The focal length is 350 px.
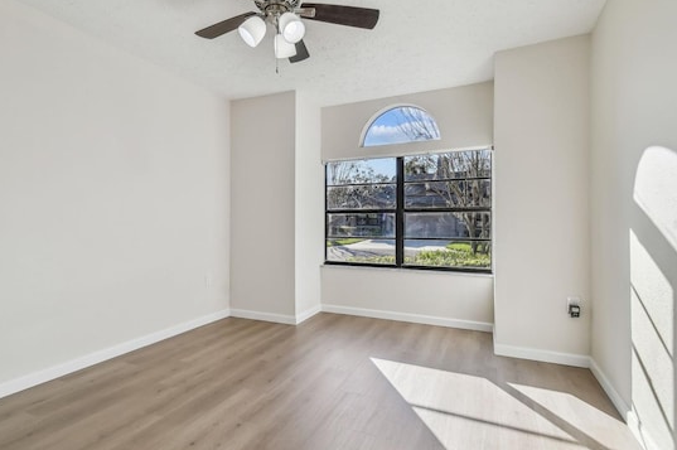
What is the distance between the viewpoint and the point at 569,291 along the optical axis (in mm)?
2979

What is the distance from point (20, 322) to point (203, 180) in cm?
211

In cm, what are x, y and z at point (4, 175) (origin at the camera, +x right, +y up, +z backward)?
(-225, 33, -220)

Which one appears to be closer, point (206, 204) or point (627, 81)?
point (627, 81)

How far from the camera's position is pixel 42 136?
2.40 meters

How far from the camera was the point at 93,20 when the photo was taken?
2.50m

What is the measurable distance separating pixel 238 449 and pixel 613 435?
2.02 metres

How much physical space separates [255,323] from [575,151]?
11.5 ft

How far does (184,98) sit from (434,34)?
253cm

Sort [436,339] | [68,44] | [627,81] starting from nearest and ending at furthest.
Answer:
[627,81]
[68,44]
[436,339]

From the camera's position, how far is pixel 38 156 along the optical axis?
7.80ft

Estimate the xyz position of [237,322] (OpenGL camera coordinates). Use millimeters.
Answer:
(-1195, -1136, -4023)

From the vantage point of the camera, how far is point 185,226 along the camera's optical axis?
3662mm

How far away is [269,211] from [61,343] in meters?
2.31

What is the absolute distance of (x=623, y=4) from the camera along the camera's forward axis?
7.23 feet

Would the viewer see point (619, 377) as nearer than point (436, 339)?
Yes

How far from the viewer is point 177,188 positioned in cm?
354

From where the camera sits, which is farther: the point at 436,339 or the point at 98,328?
the point at 436,339

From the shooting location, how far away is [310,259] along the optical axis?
4.37 m

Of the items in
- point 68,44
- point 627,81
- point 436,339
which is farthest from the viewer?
point 436,339

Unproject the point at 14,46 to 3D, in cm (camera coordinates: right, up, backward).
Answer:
(-223, 123, -225)

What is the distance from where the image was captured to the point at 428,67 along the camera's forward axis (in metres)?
3.46

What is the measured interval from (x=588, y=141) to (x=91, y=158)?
4.00 m
